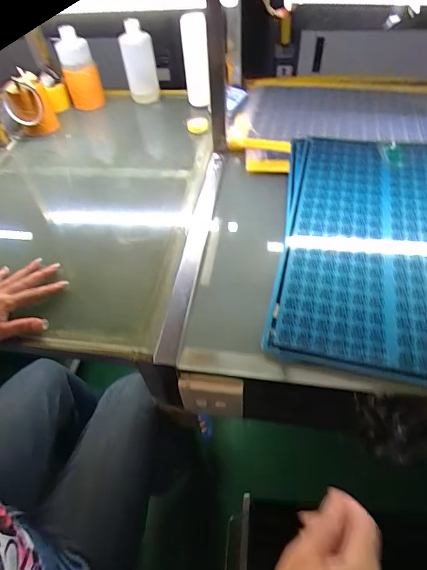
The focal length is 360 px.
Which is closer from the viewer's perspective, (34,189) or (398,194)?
(398,194)

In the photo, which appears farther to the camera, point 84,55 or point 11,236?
point 11,236

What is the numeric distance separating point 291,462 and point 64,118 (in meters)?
1.019

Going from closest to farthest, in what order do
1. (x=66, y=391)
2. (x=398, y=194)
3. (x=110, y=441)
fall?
(x=110, y=441) < (x=398, y=194) < (x=66, y=391)

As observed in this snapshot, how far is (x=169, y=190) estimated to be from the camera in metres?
0.685

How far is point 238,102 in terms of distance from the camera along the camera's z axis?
2.531ft

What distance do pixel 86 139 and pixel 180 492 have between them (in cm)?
92.2

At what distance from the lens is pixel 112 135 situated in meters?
0.904

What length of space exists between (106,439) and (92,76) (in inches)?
27.18

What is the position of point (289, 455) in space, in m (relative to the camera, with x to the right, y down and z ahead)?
(0.193, 0.430, 0.918)

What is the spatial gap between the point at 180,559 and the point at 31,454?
21.00 inches

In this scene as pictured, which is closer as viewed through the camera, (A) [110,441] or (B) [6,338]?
(B) [6,338]

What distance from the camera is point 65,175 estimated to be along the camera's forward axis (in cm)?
72.3

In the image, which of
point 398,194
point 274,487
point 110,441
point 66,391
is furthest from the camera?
point 274,487

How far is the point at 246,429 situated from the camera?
962 mm

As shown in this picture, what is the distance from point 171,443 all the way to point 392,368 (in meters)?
0.707

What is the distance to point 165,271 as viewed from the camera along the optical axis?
0.542 m

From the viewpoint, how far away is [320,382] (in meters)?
0.432

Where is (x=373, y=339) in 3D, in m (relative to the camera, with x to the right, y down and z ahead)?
(0.200, 0.068, 0.455)

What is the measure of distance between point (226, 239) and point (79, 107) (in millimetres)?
443

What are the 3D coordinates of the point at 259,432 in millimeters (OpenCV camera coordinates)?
(120, 387, 955)

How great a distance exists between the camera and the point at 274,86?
85.2 centimetres

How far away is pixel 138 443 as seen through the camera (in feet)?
1.807
